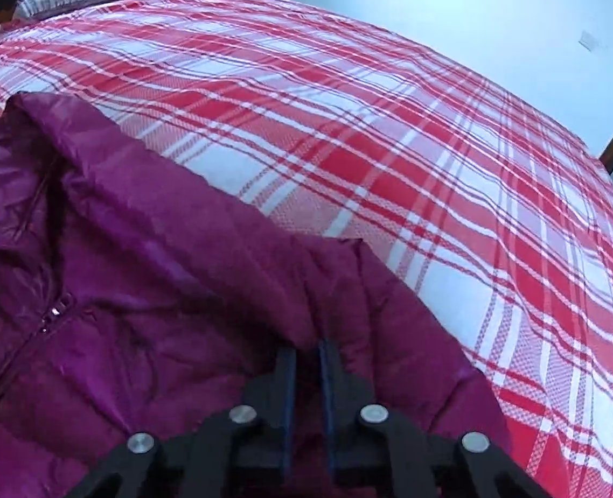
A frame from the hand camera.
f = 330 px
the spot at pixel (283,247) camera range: 13.2cm
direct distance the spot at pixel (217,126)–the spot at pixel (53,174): 14.0cm
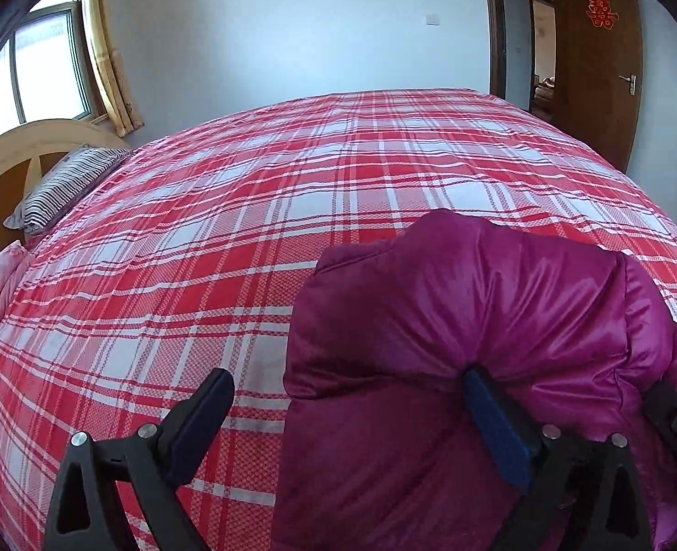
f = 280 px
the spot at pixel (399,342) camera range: 10.4cm
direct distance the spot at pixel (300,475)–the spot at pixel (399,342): 6.5cm
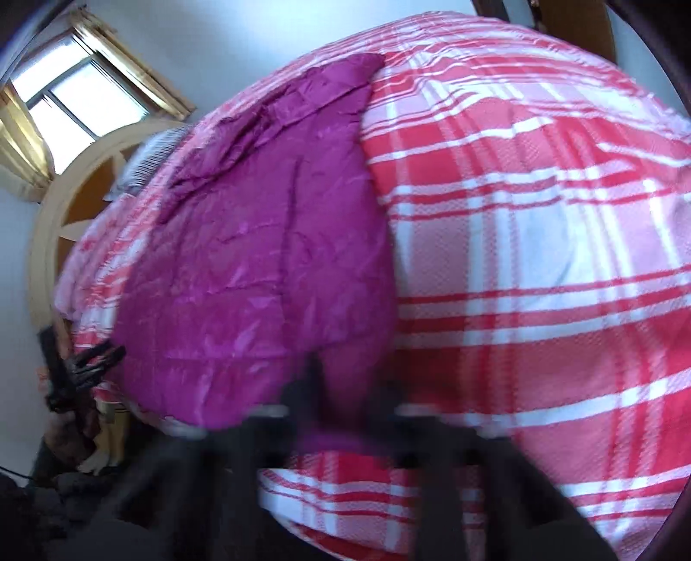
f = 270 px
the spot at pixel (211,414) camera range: 14.5cm
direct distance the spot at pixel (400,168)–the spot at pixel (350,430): 17.0cm
